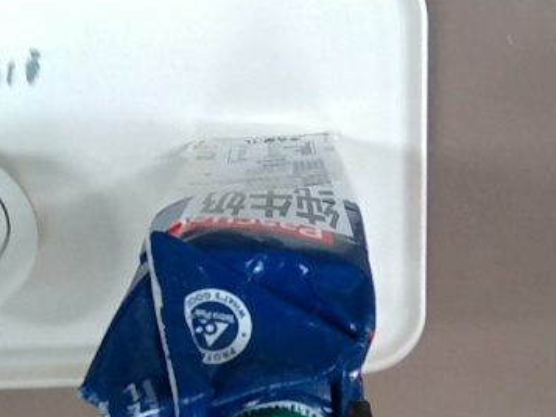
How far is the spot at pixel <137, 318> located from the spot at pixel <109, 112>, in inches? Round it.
7 in.
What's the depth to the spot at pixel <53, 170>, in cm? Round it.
32 cm.
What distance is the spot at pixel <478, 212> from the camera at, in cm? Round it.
32 cm.
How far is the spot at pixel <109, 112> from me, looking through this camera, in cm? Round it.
31 cm.
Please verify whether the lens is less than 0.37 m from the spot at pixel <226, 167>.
Yep.
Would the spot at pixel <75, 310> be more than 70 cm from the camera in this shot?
Nope.
